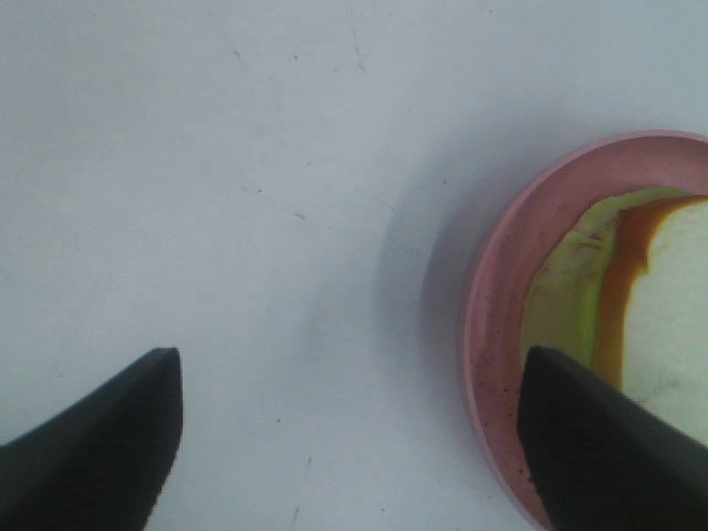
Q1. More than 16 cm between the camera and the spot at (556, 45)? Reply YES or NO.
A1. YES

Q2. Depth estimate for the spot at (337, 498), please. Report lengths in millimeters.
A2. 264 mm

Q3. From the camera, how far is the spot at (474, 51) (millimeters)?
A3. 284 mm

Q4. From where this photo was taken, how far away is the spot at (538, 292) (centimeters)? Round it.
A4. 27 cm

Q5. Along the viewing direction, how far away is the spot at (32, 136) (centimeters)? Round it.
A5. 25 cm

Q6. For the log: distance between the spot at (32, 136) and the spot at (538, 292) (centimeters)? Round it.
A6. 24 cm

